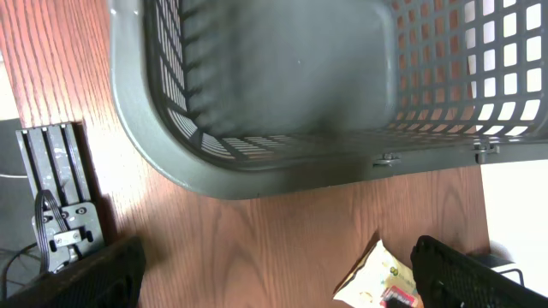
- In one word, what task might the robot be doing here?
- Packing
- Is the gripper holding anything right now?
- No, nothing visible
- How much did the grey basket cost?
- Can't tell from the photo
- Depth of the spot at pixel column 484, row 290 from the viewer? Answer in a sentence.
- It's roughly 64 mm from the lens.
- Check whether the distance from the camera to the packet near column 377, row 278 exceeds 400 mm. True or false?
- true
